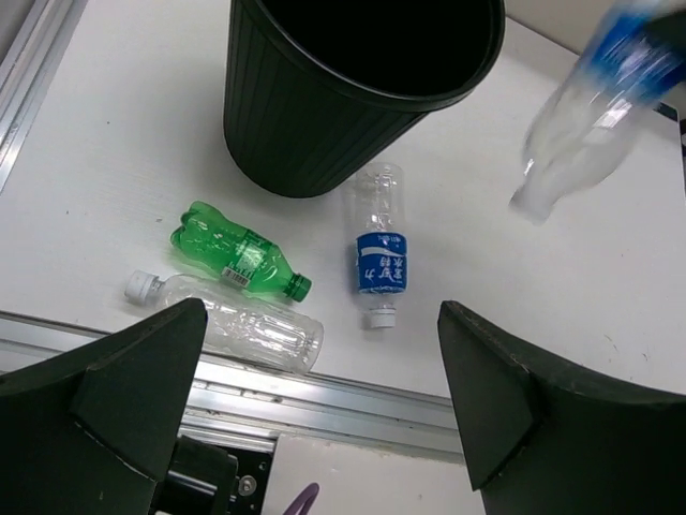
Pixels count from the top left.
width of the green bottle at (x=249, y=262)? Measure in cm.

Close to 5.9 centimeters.

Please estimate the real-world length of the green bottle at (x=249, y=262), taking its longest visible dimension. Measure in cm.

15.7 centimeters or so.

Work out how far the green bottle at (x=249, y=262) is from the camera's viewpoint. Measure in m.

It's roughly 0.451 meters from the lens.

